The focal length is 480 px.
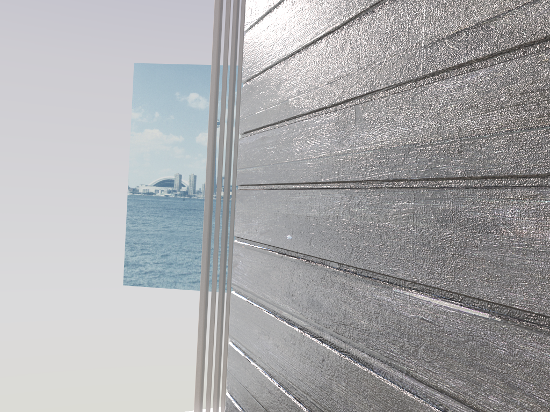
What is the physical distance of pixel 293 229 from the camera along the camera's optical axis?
2.89 feet

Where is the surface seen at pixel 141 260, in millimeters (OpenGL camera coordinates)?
(-8783, -3623, -31342)

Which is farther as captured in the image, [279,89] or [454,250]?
[279,89]

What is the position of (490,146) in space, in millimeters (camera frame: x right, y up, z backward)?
(220, 60, -485)

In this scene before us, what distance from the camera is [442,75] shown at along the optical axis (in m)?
0.56

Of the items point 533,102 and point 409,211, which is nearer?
point 533,102

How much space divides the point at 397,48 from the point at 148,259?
32056 millimetres

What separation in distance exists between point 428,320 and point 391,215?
143 millimetres

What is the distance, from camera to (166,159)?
102 ft

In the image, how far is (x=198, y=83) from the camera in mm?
30957

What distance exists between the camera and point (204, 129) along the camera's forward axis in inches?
1217

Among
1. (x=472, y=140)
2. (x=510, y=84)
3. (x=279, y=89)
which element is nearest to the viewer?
(x=510, y=84)

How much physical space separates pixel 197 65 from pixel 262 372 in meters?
31.9

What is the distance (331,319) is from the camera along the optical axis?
0.75 m

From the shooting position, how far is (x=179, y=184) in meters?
31.1

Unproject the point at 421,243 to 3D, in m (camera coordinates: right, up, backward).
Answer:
(0.18, -0.05, -0.57)

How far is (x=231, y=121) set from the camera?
166 cm

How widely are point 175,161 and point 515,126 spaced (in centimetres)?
3150

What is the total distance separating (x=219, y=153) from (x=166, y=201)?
99.6ft

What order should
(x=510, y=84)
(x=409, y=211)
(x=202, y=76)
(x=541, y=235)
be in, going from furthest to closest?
1. (x=202, y=76)
2. (x=409, y=211)
3. (x=510, y=84)
4. (x=541, y=235)

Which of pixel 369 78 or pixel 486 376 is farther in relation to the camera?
pixel 369 78

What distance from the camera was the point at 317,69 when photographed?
82 centimetres

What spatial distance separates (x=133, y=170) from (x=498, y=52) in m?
32.4
